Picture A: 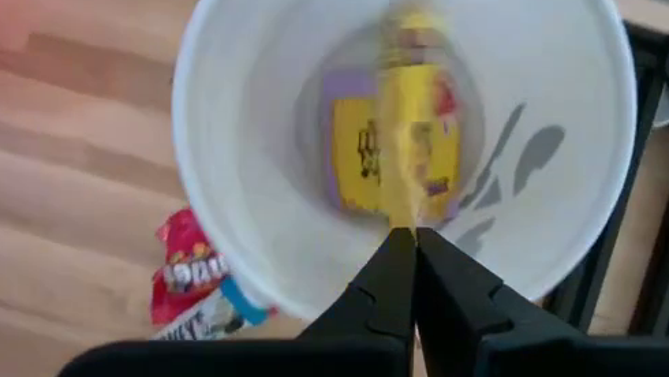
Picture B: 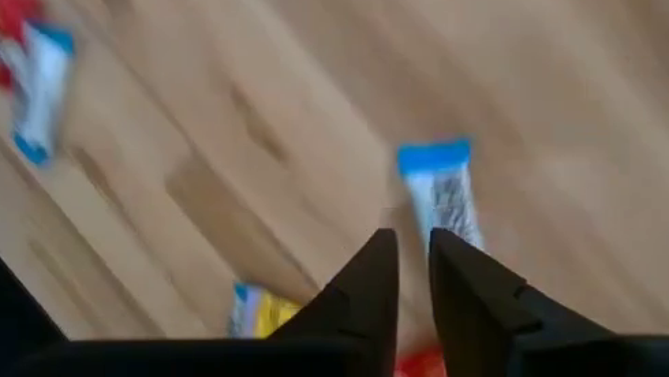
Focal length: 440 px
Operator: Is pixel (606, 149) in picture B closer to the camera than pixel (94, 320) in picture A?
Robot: yes
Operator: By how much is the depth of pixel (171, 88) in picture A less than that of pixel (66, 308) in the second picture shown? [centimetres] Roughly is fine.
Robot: 11
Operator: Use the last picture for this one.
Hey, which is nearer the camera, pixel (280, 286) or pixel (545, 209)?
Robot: pixel (545, 209)
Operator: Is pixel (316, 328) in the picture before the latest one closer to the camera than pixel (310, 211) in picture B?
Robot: yes
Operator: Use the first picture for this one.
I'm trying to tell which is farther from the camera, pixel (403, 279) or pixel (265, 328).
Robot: pixel (265, 328)
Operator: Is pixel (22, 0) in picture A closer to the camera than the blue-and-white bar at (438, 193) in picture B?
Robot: no
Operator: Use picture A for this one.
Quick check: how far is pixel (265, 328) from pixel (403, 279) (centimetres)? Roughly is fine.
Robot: 21
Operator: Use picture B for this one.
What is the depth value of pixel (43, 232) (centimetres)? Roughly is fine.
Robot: 35
